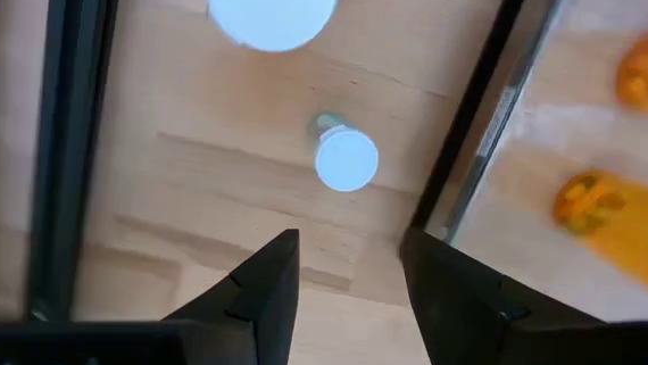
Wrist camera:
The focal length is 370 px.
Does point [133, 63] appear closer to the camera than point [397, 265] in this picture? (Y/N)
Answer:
Y
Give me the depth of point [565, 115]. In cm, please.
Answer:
approximately 17.8 cm
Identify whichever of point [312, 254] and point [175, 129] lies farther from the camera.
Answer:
point [312, 254]
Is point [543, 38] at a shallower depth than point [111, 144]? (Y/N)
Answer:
Y
